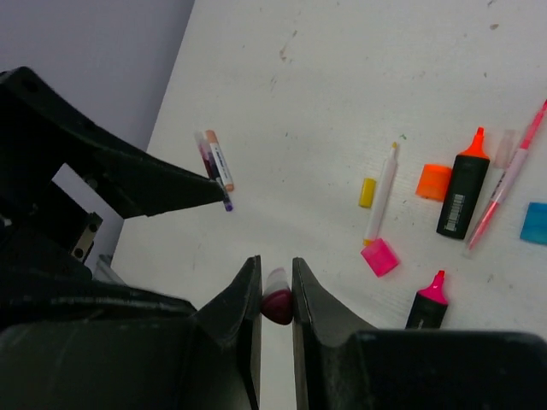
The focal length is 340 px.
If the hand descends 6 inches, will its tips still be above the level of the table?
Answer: Yes.
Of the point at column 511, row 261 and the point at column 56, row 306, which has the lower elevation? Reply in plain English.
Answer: It's the point at column 511, row 261.
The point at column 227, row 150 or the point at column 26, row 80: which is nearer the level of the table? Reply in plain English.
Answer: The point at column 227, row 150 is lower.
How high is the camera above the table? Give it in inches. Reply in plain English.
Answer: The camera is at 13 inches.
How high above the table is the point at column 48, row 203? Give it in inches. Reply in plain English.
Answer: It's 11 inches up.
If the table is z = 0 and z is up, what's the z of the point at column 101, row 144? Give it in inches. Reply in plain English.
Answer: Its height is 10 inches.
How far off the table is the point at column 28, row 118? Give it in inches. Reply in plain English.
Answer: It's 12 inches up.
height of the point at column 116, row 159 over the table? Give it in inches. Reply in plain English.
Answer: Its height is 10 inches.
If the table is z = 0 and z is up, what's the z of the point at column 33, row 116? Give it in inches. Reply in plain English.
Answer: Its height is 12 inches.
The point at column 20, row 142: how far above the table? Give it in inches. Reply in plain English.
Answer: It's 12 inches up.
